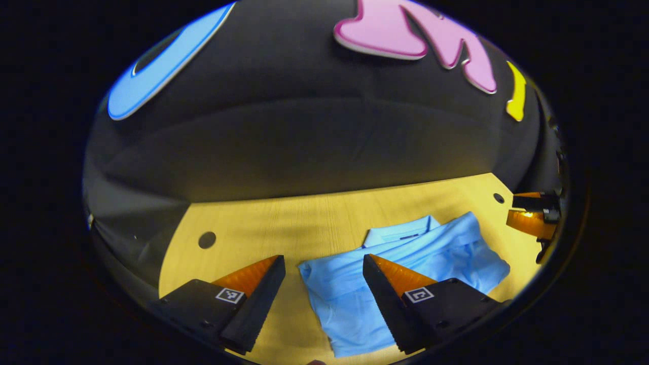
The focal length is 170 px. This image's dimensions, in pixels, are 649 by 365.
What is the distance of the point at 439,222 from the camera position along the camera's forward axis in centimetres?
29.2

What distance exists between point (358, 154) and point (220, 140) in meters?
0.219

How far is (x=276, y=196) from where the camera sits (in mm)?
347

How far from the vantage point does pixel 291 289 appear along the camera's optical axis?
214 mm

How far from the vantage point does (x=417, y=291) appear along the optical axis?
63mm

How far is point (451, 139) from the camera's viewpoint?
237 millimetres

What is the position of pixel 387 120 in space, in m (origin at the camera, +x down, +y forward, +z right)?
(-0.108, 0.203, 0.091)

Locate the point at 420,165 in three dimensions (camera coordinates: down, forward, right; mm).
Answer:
(-52, 301, 207)

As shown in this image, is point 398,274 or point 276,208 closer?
point 398,274

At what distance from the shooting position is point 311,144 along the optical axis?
0.756 ft

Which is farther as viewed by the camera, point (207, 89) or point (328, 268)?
point (328, 268)

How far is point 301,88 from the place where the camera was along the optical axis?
15.3 cm

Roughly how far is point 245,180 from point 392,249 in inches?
12.15

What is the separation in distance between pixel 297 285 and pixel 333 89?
0.326 metres

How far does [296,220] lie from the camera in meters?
0.329

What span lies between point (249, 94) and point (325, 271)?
31.1 cm

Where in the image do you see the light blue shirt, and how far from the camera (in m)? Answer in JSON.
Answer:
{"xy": [408, 235], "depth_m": 0.276}
